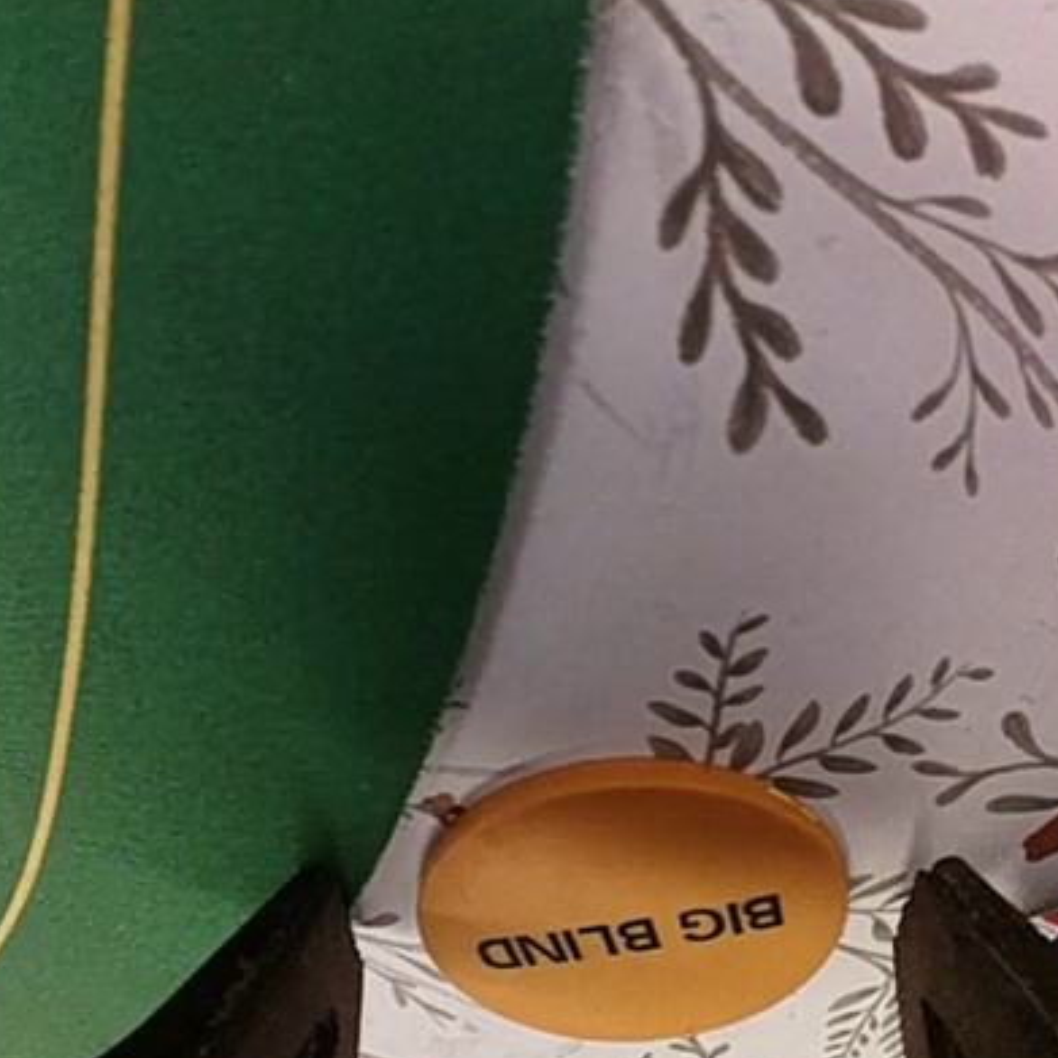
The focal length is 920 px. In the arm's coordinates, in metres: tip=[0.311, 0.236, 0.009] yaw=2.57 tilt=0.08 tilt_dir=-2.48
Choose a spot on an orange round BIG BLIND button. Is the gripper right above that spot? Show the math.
Orange round BIG BLIND button: at (607, 897)
Spot straight below the gripper: (628, 915)
Error right in the image ≈ -0.002 m
Error up in the image ≈ 0.006 m
Image right, in the arm's axes = (cos(yaw), sin(yaw)) = (cos(2.57), sin(2.57)) = (-0.841, 0.541)
Image up, in the arm's axes = (-sin(yaw), cos(yaw)) = (-0.541, -0.841)
Move = error right × image right + error up × image up = -0.002 × (-0.841, 0.541) + 0.006 × (-0.541, -0.841) = (-0.002, -0.006) m
Goal = tip + move = (0.311, 0.236) + (-0.002, -0.006) = (0.309, 0.230) m
Length of the move = √((-0.002)² + (-0.006)²) = 0.006 m
Lined up (within 0.02 m)? 0.006 < 0.02, so yes
